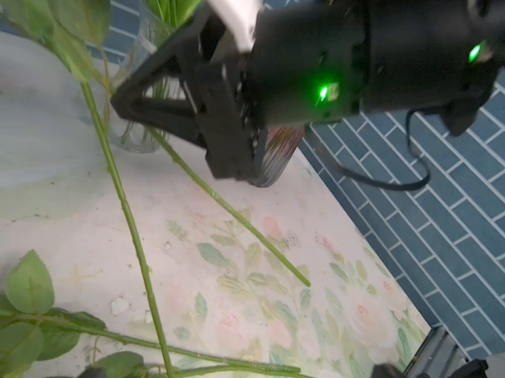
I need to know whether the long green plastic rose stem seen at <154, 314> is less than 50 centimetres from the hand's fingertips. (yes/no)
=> Yes
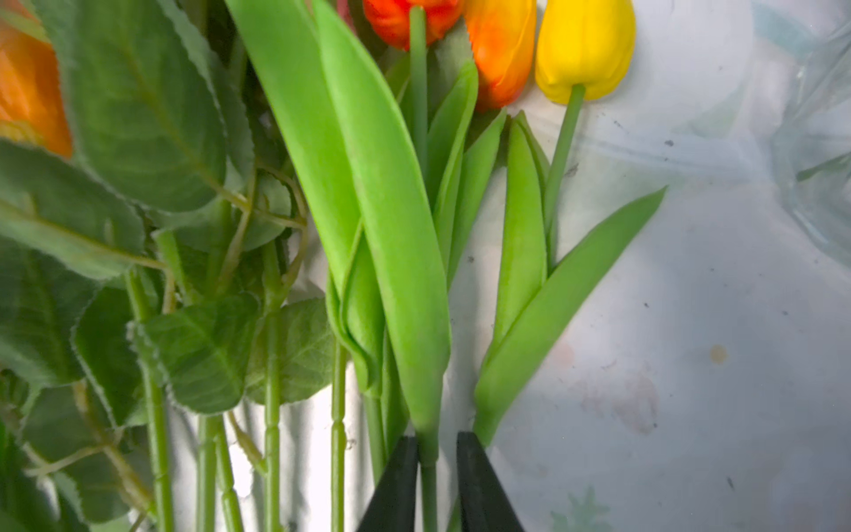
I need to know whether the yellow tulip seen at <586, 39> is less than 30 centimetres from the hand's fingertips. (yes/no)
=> Yes
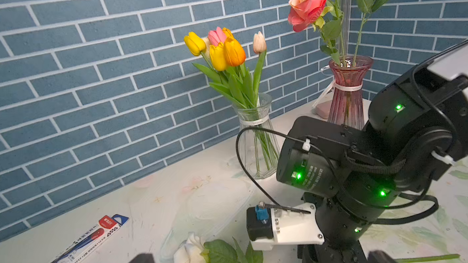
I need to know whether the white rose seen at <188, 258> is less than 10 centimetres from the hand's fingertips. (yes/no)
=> No
